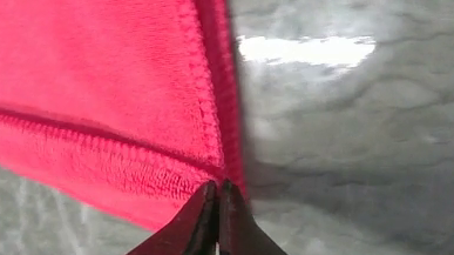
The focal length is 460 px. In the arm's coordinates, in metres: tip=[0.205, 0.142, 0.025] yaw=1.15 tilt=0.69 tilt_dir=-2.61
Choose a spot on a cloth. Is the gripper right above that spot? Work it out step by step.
Cloth: pixel (40, 21)
Spot straight below the gripper: (244, 172)
Error right in the image ≈ -0.091 m
Error up in the image ≈ 0.041 m
Image right, in the arm's axes = (cos(yaw), sin(yaw)) = (cos(1.15), sin(1.15)) = (0.408, 0.913)
Image up, in the arm's axes = (-sin(yaw), cos(yaw)) = (-0.913, 0.408)
Move = error right · image right + error up · image up = -0.091 · (0.408, 0.913) + 0.041 · (-0.913, 0.408) = (-0.075, -0.066) m
Target = tip + move = (0.205, 0.142) + (-0.075, -0.066) = (0.130, 0.076) m
Length of the move = √((-0.075)² + (-0.066)²) = 0.100 m
Lined up (within 0.02 m)? 0.100 ≥ 0.02, so no
